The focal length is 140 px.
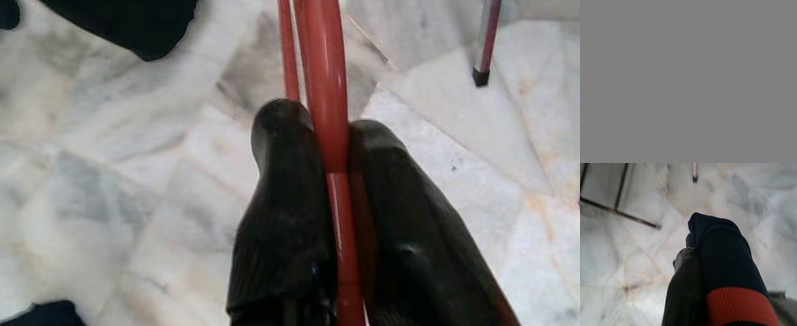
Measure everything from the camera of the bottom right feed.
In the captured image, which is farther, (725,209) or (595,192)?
(595,192)

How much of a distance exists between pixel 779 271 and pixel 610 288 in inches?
33.50

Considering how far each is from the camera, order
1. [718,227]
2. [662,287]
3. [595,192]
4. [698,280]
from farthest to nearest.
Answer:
[595,192] > [662,287] > [718,227] > [698,280]

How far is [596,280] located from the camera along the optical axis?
78.7 cm

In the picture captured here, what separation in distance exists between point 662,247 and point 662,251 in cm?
1.9

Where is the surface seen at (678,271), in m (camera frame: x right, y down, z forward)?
(-0.006, 0.013, 0.067)

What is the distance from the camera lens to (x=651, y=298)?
686 millimetres

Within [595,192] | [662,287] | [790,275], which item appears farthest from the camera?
[595,192]

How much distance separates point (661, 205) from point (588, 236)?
1.673 feet

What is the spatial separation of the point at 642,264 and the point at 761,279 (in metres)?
0.717

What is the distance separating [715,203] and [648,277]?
19.69 inches

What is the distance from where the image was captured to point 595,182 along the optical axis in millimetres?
848

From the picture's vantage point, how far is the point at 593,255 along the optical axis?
80.9 centimetres

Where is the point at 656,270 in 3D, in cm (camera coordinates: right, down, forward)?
(-16.9, 13.7, 70.1)

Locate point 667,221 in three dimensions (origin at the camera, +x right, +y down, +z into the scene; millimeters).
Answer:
(-114, -111, 705)

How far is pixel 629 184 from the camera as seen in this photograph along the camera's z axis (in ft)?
2.632

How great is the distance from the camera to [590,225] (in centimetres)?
83.6

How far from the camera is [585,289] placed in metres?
0.799

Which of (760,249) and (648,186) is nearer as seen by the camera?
(760,249)

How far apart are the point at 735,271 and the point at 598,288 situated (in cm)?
92.9

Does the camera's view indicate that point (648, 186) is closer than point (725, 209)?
No

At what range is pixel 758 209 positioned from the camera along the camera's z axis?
2.049 feet

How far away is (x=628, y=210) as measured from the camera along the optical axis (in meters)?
0.784
